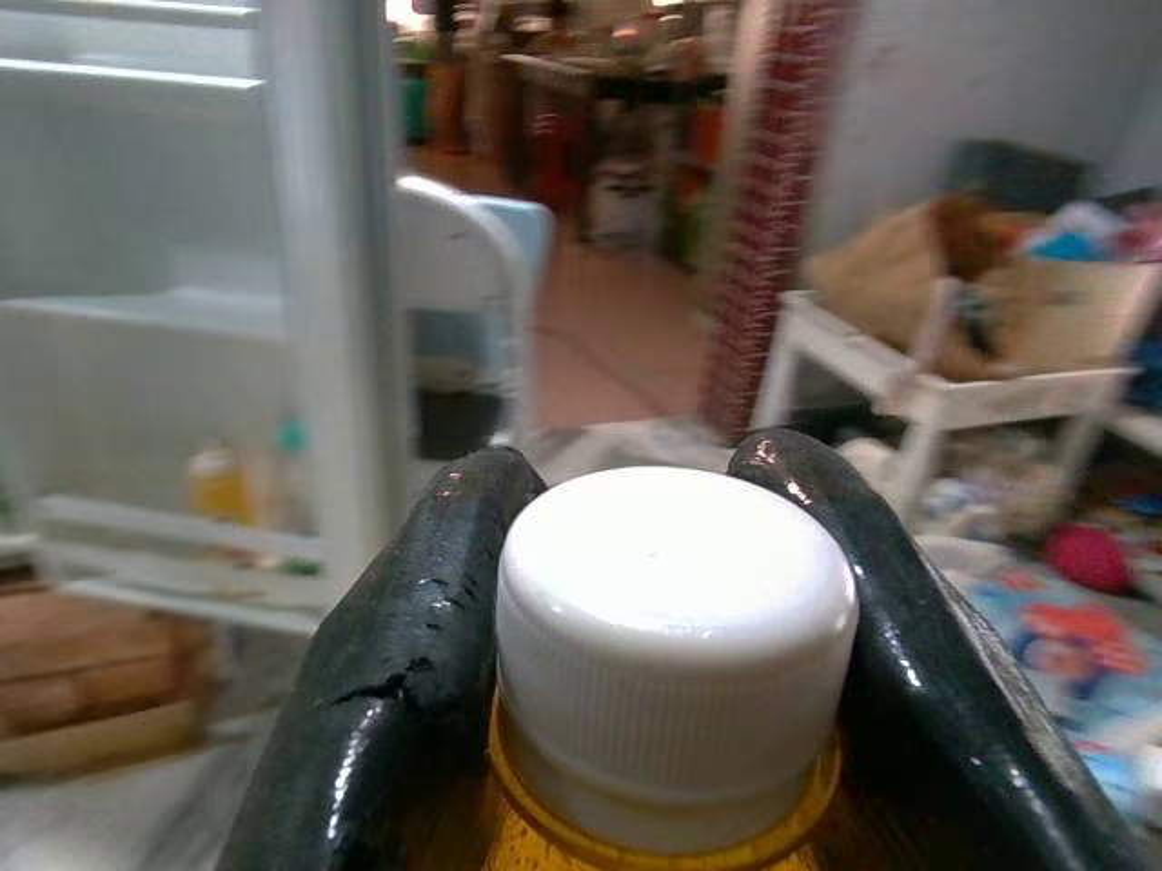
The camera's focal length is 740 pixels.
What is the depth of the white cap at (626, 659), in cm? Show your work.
True size: about 2.7 cm
Endpoints: (500, 659), (846, 659)
Size in the image = 846 - 500 = 346 px
Distance from the camera = focal length * true size / size in the image = 740 * 2.7 / 346 = 5.8 cm
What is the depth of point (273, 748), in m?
0.056
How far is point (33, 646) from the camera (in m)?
0.913
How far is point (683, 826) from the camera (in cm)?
6.1
